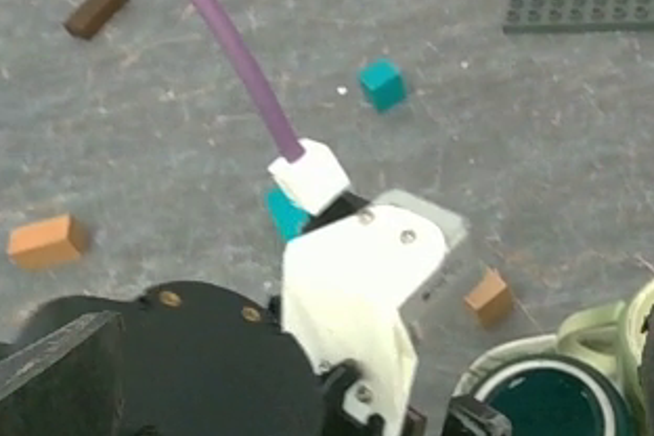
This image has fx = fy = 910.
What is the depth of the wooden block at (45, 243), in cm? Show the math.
Actual span ≈ 6.0 cm
Endpoints: (8, 253), (87, 233)
Apparent span = √((87 - 8)² + (253 - 233)²) = 81 px
Depth = focal length · actual span / apparent span = 910 · 6.0 / 81 = 67.4 cm
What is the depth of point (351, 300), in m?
0.281
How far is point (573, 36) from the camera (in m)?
0.682
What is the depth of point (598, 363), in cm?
47.0
